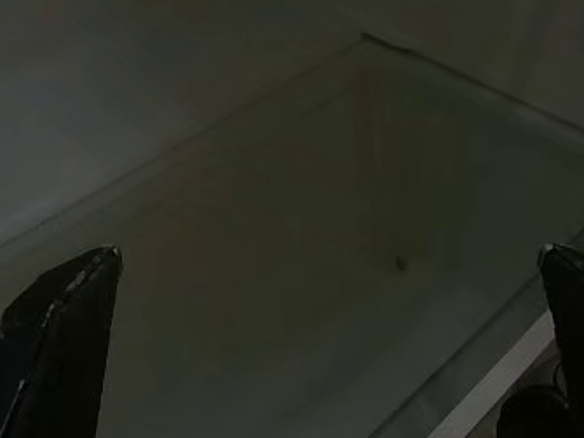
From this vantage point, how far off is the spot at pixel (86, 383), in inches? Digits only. 3.6
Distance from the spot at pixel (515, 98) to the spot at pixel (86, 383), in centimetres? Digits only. 43.3
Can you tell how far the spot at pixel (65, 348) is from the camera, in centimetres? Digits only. 8.3
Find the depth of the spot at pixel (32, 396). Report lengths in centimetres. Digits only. 7.3
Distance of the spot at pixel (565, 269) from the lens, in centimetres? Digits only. 10.0
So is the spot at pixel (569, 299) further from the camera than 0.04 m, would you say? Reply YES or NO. YES
